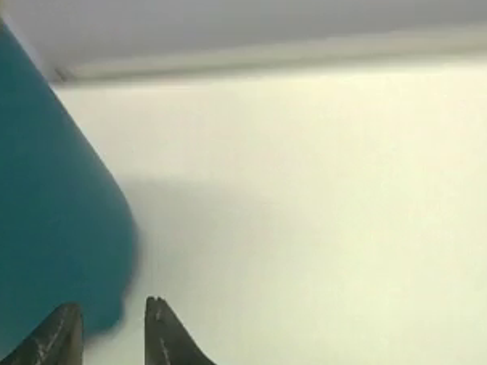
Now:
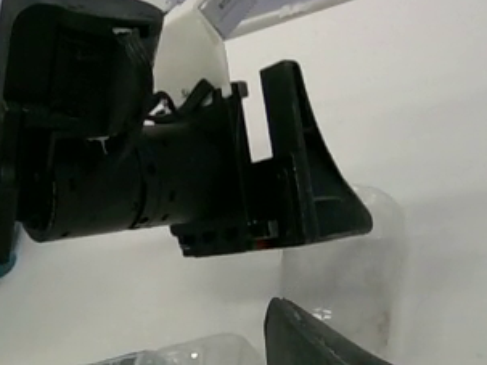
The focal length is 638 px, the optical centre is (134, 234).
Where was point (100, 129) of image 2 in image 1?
out of view
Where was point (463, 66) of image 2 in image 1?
out of view
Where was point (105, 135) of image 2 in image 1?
out of view
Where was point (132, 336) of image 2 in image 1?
out of view
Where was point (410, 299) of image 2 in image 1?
out of view
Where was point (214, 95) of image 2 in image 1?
out of view
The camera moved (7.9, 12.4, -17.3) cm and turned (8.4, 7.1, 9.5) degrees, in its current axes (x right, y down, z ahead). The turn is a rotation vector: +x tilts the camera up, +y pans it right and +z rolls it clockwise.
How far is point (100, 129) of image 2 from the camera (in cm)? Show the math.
Same point in image 1: out of view, so can't triangulate
Depth by eye ≈ 28.0 cm
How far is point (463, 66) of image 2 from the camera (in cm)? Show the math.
Same point in image 1: out of view, so can't triangulate
Depth by eye ≈ 52.5 cm
